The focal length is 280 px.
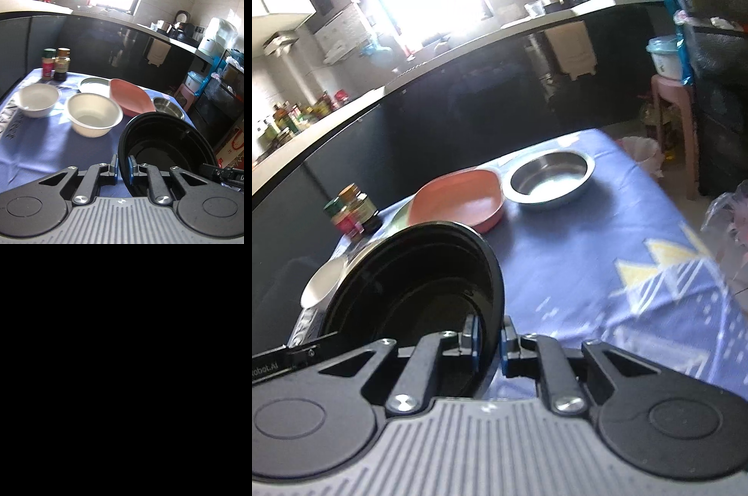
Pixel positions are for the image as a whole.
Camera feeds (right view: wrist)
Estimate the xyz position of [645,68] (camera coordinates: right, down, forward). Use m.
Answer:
(0.769, -0.934, 1.116)

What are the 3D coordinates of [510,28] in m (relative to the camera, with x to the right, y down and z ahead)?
(0.064, -1.045, 1.057)

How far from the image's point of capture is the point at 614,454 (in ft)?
0.126

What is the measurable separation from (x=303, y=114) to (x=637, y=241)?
1.695 m

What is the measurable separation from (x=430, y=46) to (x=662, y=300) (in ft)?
6.390

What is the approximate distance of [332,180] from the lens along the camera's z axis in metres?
0.761

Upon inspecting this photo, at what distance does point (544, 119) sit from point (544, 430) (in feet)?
5.089

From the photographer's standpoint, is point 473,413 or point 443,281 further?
point 443,281

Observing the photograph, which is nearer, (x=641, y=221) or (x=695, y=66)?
(x=641, y=221)

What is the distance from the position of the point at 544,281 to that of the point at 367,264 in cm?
16.4

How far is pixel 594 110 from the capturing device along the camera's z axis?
1327 mm

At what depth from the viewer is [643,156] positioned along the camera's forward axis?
0.974 metres

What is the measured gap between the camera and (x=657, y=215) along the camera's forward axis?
0.269 metres

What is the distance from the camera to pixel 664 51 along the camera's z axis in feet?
2.203

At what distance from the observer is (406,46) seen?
153.1 cm

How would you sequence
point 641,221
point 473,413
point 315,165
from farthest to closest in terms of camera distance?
point 315,165 > point 641,221 > point 473,413

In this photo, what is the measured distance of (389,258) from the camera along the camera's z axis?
204 millimetres
